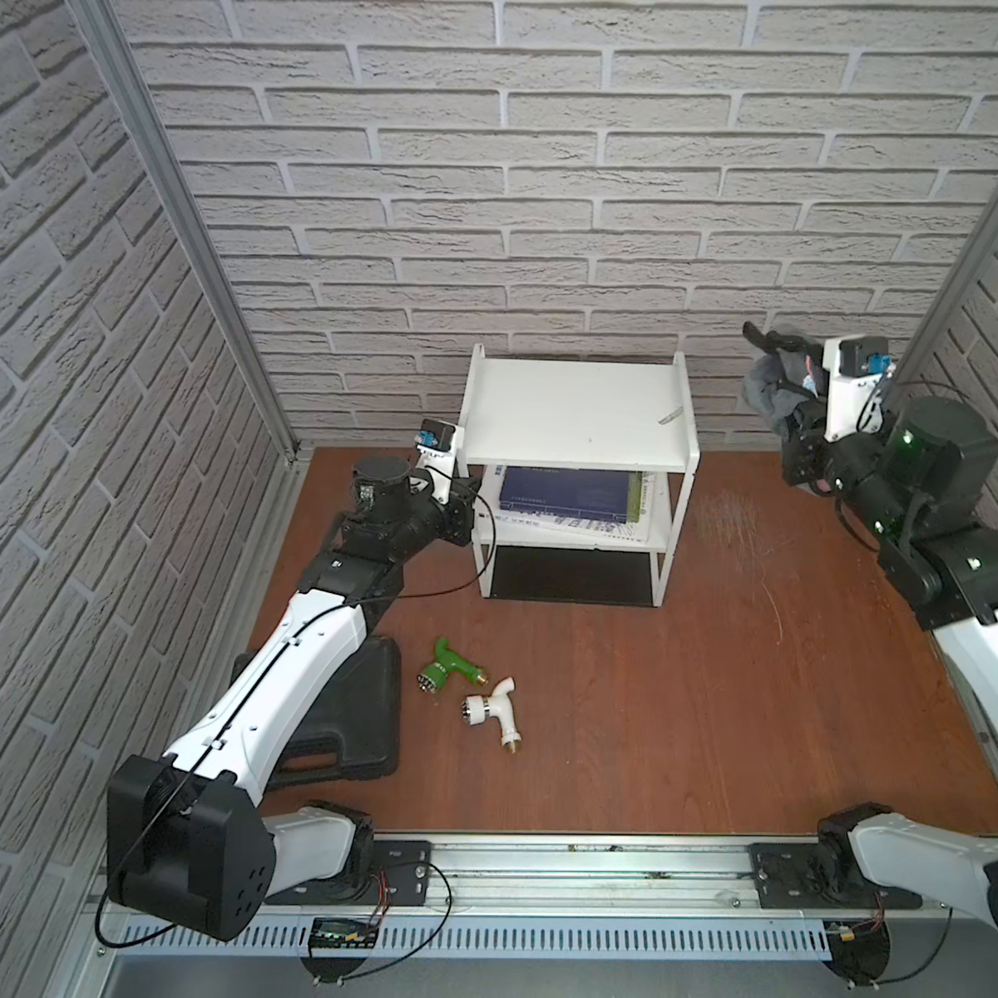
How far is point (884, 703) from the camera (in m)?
0.895
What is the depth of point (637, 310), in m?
1.031
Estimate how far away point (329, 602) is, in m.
0.540
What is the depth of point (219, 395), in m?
1.022
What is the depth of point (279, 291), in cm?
100.1
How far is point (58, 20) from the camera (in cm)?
67.8
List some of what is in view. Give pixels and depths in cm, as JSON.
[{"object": "aluminium corner post", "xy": [103, 23], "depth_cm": 70.6}, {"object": "green toy drill", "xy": [433, 677], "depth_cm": 88.6}, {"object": "dark blue book", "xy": [593, 494], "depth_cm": 88.6}, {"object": "white toy drill", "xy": [496, 704], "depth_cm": 87.2}]
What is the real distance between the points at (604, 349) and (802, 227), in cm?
36.3
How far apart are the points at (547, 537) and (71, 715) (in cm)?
61.6
